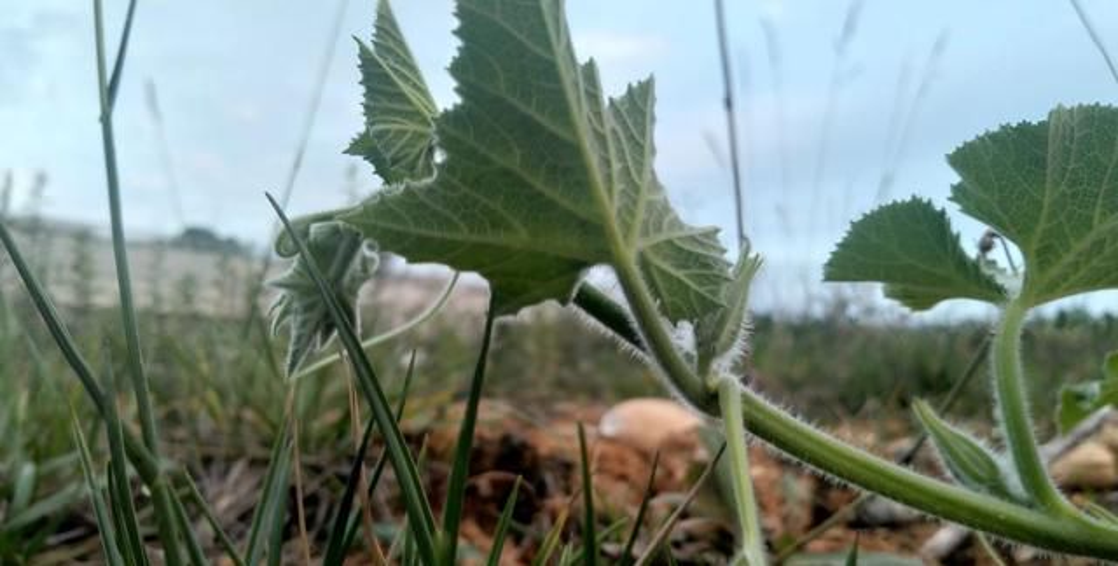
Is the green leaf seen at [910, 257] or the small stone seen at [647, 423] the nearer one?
the green leaf
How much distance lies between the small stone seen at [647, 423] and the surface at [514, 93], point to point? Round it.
46 cm
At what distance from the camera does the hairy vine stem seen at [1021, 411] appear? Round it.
40 cm
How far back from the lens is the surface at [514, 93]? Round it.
35 cm
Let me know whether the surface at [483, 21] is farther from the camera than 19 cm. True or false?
true
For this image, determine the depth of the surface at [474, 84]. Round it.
35 cm
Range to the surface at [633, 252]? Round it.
37 cm
